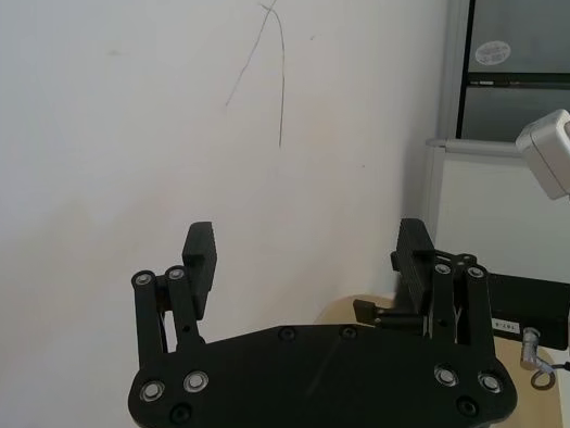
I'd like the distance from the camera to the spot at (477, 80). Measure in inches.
I'd estimate 46 in.
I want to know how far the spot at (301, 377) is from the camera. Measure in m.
Its depth is about 0.12 m.
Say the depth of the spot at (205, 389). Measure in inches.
Roughly 5 in from the viewpoint.
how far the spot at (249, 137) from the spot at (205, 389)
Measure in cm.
About 27 cm, straight-line.
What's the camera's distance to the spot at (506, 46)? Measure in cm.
Its depth is about 111 cm.
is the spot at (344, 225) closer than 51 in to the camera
yes
